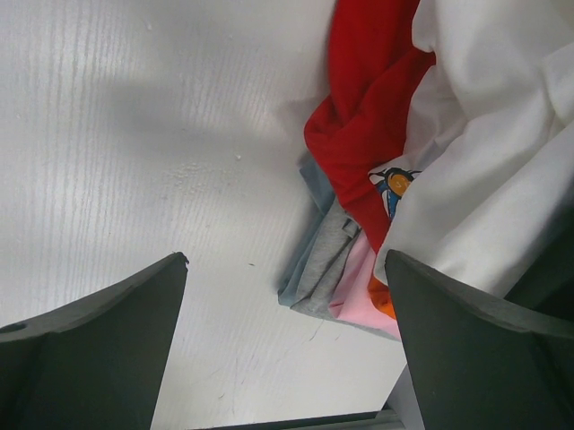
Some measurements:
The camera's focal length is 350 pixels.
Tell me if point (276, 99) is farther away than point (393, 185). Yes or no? Yes
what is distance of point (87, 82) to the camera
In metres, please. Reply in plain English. Measured from the camera, point (87, 82) is 0.183 metres away.
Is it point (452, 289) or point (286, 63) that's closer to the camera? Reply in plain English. Weighing point (452, 289) against point (286, 63) for camera distance, the nearer is point (452, 289).
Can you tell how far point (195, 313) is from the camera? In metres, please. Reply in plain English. Point (195, 313) sits 0.269 metres from the camera.
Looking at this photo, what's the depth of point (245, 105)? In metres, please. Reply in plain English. Along the camera's viewing axis, point (245, 105) is 0.217 metres out.
